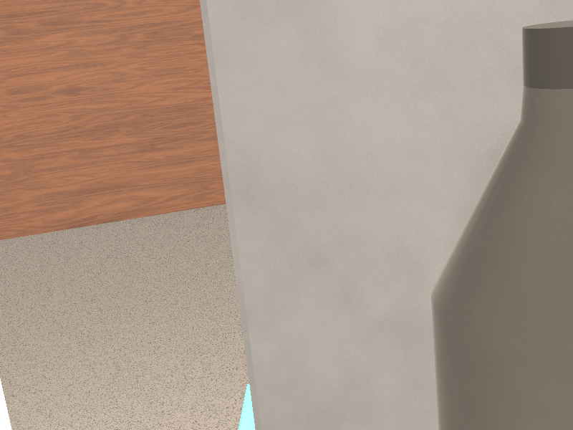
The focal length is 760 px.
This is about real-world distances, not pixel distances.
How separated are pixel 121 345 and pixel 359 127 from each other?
2.209m

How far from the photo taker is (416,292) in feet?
1.039

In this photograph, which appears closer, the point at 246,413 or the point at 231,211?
the point at 231,211

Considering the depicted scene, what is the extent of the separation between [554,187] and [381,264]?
4.99 inches

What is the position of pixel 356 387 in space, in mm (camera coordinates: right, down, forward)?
(32, 78, 342)

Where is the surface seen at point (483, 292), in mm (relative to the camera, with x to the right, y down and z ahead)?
(54, 21, 208)

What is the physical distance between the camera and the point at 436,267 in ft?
1.018

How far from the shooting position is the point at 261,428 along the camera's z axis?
370mm

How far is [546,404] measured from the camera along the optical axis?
0.644 ft

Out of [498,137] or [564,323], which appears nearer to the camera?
[564,323]

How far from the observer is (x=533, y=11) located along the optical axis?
268 mm

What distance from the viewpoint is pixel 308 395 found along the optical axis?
1.159ft

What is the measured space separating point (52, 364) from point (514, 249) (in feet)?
7.531

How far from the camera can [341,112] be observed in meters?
0.307

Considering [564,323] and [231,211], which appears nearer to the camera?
[564,323]

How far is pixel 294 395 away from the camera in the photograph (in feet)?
1.169

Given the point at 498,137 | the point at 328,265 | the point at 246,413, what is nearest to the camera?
the point at 498,137

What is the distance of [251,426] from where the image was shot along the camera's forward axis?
2.009 ft

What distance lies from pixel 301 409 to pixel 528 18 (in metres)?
0.200

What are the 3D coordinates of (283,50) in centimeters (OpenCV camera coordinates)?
(-0.1, -6.7, 30.9)

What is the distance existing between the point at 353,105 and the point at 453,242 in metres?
0.068

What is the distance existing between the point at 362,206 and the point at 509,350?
126 millimetres

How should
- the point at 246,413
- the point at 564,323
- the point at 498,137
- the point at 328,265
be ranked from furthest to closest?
the point at 246,413 > the point at 328,265 > the point at 498,137 > the point at 564,323
